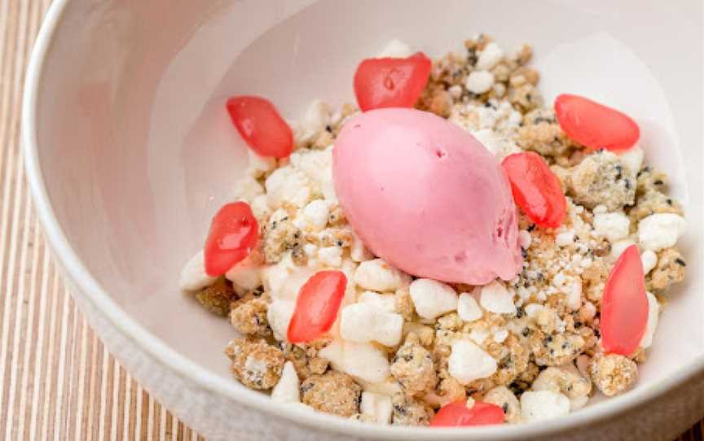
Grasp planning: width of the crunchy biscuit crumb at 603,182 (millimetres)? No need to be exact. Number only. 19
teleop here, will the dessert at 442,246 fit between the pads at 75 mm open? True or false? false
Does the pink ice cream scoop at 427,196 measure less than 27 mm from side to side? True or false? false
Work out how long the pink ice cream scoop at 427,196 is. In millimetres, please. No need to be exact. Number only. 61
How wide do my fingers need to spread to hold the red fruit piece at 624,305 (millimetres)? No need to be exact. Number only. 13
